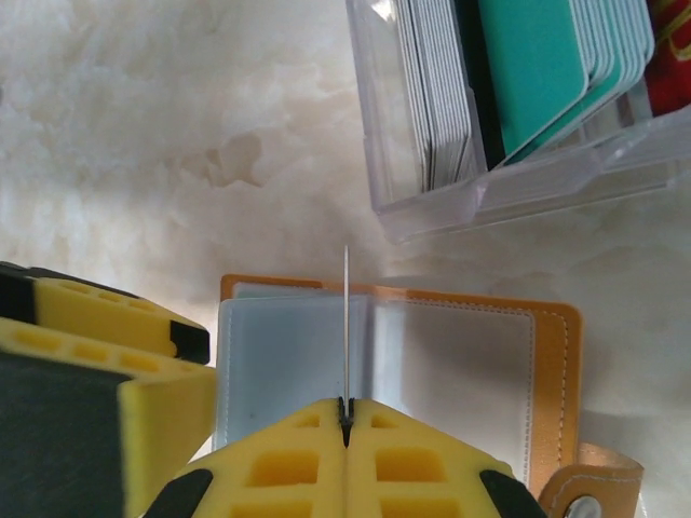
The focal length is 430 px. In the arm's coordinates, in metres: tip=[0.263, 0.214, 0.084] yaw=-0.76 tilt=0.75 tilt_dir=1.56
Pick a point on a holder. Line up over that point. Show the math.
Holder: pixel (551, 357)
Where the gripper would land: (455, 371)
Offset right in the picture ≈ 0.033 m
Offset up in the picture ≈ 0.008 m
Picture right, in the arm's axes = (cos(yaw), sin(yaw)) = (cos(-0.76), sin(-0.76)) = (0.725, -0.689)
Picture up, in the arm's axes = (-sin(yaw), cos(yaw)) = (0.689, 0.725)
Move = offset right · picture right + offset up · picture up = 0.033 · (0.725, -0.689) + 0.008 · (0.689, 0.725) = (0.029, -0.017) m
Target = tip + move = (0.263, 0.214) + (0.029, -0.017) = (0.292, 0.197) m
Length of the move = √(0.029² + (-0.017)²) = 0.034 m
Lined up before the move (within 0.02 m)? 0.034 ≥ 0.02, so no
